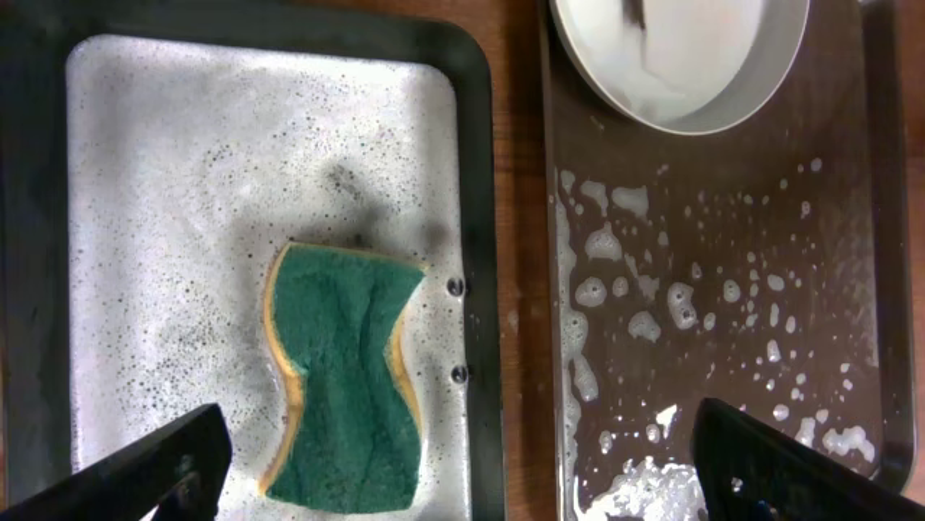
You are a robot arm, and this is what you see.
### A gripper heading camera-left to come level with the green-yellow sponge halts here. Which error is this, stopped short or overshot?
Stopped short.

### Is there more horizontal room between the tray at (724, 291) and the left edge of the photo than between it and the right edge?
Yes.

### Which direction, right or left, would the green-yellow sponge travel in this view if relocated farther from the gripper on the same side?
Left.

